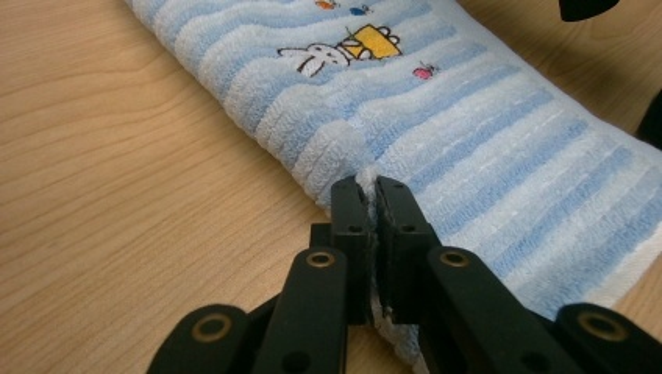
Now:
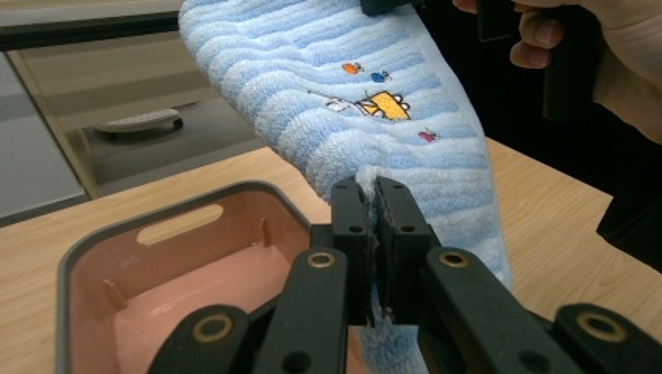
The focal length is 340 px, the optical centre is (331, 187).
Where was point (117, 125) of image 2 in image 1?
out of view
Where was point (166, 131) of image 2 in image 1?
out of view
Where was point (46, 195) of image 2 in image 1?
out of view
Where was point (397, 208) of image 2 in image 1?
on the gripper
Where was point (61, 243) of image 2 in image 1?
out of view
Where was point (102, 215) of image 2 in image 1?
out of view
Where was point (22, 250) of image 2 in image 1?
out of view
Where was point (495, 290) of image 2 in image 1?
on the gripper
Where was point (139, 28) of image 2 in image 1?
out of view
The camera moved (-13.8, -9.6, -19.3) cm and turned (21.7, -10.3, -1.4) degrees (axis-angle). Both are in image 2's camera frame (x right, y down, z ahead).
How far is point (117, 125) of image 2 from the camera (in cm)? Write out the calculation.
In image 1: out of view, so can't triangulate
Estimated depth: about 169.1 cm
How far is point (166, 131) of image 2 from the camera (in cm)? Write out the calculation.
In image 1: out of view, so can't triangulate
Estimated depth: about 183.8 cm
